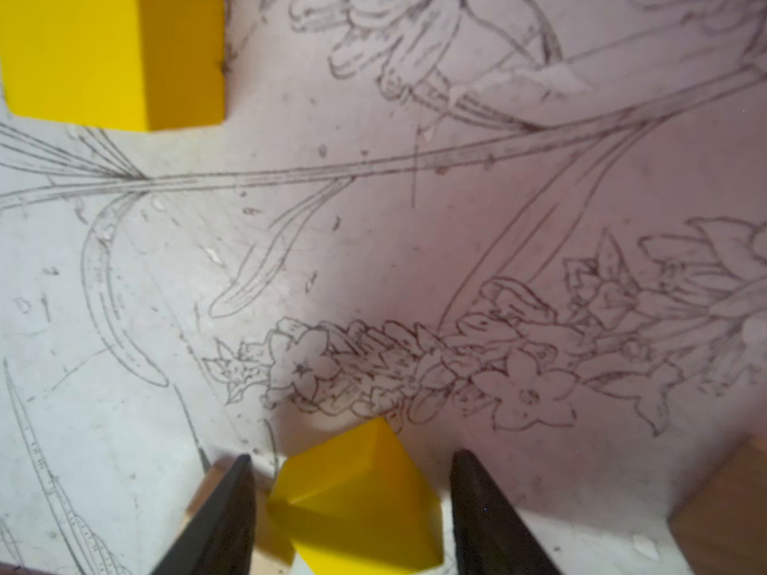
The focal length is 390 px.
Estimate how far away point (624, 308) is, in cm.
7.9
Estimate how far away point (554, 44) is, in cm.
6.7
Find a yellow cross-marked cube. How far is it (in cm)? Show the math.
Location: (352, 499)
Endpoints: (293, 544), (426, 482)
Apparent size = √((426 - 293)² + (544 - 482)²) = 147 px
Real size ≈ 3.5 cm
Distance from the camera = focal length · real size / apparent size = 390 · 3.5 / 147 = 9.3 cm
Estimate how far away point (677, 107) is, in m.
0.067
